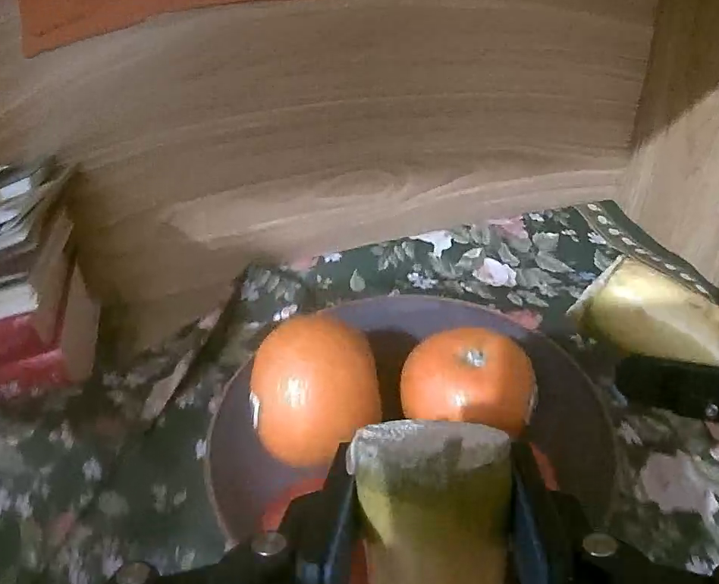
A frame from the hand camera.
<question>Where along the depth axis is the flowered cloth at (686,476), counting from the camera? In cm, please.</question>
<answer>About 18.7 cm</answer>
<question>Point (567,323) vs the plate at (587,395): how much deeper into the scene is the first? In cm, please.</question>
<answer>About 7.3 cm</answer>
<question>Quick one: point (299,125) or point (169,513), which is farther out from the camera?</question>
<answer>Point (299,125)</answer>
